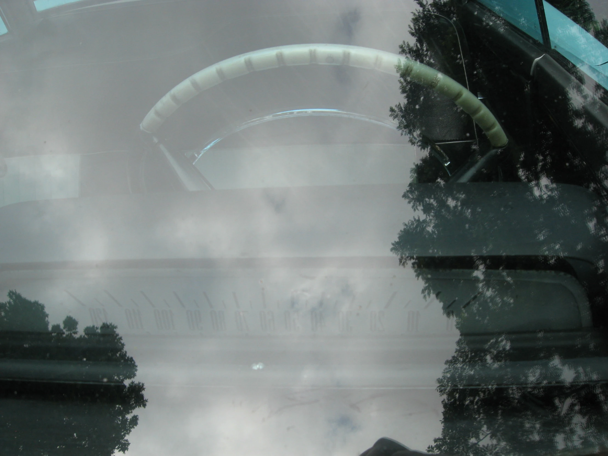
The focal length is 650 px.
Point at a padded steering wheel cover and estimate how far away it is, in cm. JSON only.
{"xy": [325, 59], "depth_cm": 71.8}
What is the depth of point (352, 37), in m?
0.72
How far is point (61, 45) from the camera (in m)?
0.77
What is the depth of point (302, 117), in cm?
73.5
